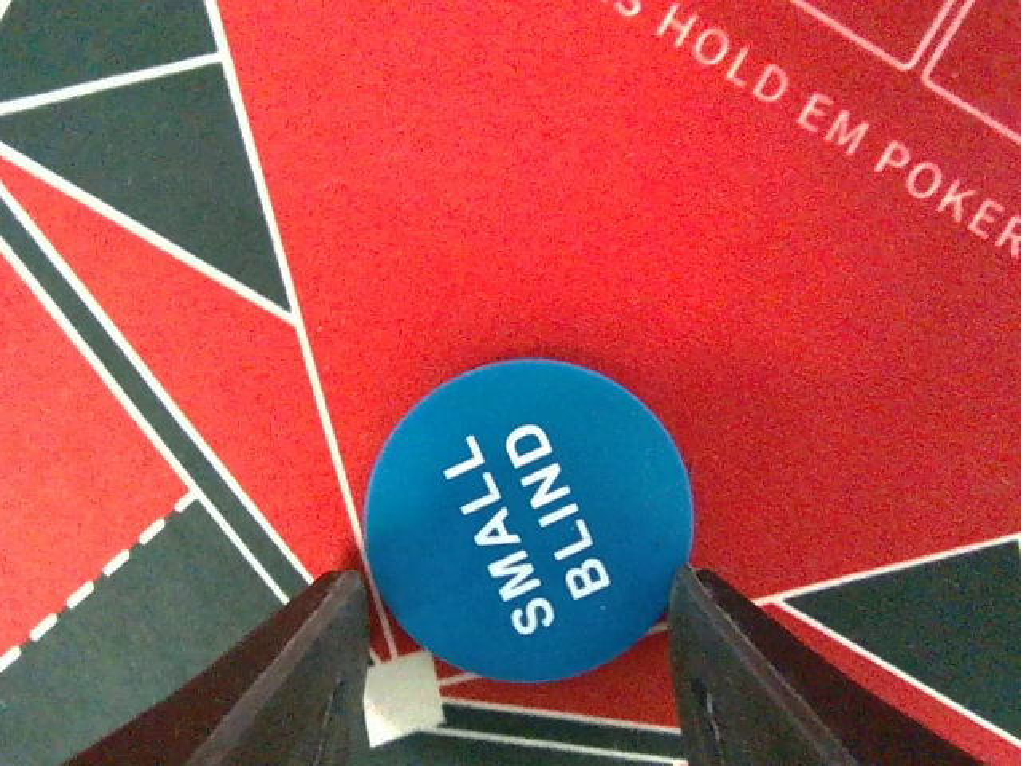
I want to know how far the blue button disc @ (530, 522) is from the camera. Measure in mm. Format: JSON Answer: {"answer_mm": 93}
What's the blue button disc @ (530, 522)'s width (mm)? Format: JSON Answer: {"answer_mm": 48}
